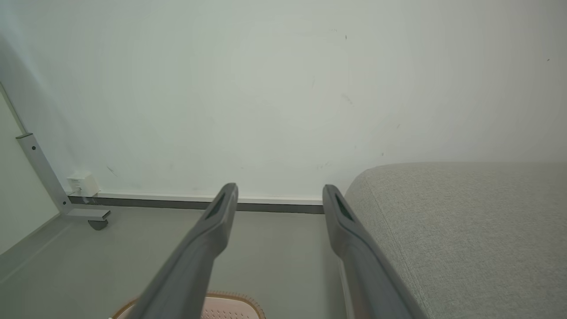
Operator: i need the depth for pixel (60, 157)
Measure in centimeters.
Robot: The range from the camera to pixel (60, 157) is 86.0 centimeters.
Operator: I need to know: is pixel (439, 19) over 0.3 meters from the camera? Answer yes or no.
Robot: yes
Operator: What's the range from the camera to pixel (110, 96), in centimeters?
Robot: Along the camera's viewing axis, pixel (110, 96) is 71.2 centimeters out.
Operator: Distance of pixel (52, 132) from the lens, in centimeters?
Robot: Along the camera's viewing axis, pixel (52, 132) is 80.3 centimeters out.
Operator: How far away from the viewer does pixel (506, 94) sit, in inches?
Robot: Seen from the camera, pixel (506, 94) lies at a depth of 22.9 inches.
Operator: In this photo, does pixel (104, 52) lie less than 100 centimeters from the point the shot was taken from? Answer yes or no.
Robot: yes
